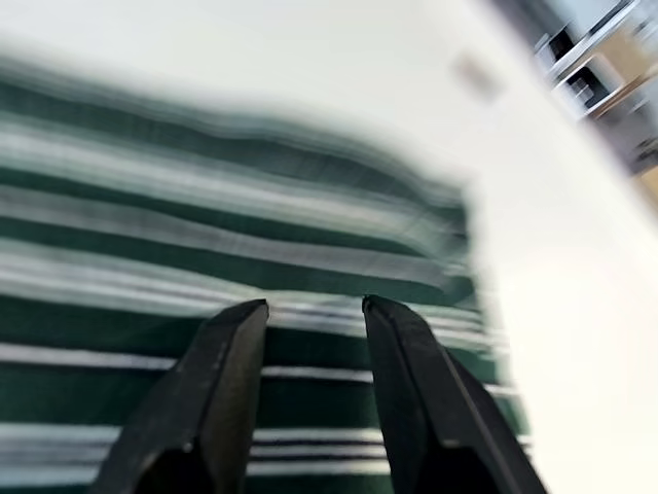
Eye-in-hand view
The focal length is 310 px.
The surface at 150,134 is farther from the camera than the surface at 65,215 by 2.2cm.
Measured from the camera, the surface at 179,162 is 11.6cm away.
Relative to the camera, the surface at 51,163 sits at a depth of 9.8cm.
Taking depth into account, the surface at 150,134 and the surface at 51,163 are 3.2cm apart.
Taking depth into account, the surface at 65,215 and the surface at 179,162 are 4.0cm apart.
